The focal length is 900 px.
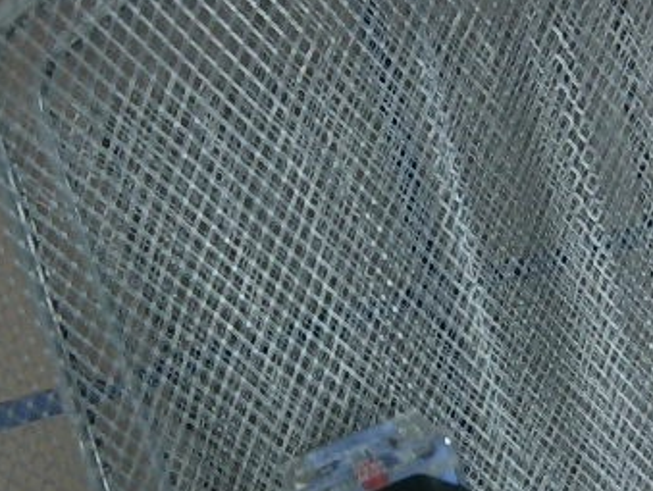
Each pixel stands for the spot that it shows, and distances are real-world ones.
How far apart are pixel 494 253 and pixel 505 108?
5.0 centimetres

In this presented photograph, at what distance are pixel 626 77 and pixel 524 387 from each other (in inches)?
4.54

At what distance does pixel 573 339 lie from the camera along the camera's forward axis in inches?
12.35

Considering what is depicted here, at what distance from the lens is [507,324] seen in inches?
12.22

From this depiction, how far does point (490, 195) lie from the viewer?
0.308 metres

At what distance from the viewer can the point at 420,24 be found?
295mm

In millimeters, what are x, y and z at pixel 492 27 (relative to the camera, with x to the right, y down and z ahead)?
(56, -73, 299)

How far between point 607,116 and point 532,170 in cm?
3.3

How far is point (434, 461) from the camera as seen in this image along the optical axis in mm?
210

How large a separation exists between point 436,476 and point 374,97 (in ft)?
0.457

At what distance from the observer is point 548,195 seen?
0.311 metres

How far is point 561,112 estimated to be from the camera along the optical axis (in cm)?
30.8

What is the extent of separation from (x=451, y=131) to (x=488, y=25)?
3.7 centimetres

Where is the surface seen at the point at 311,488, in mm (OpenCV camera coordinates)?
(-4, 58, 214)

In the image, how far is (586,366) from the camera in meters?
0.314

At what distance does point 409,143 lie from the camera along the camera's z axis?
300 millimetres

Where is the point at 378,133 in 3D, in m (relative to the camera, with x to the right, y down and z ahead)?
(0.017, -0.037, 0.298)

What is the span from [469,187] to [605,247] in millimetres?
56
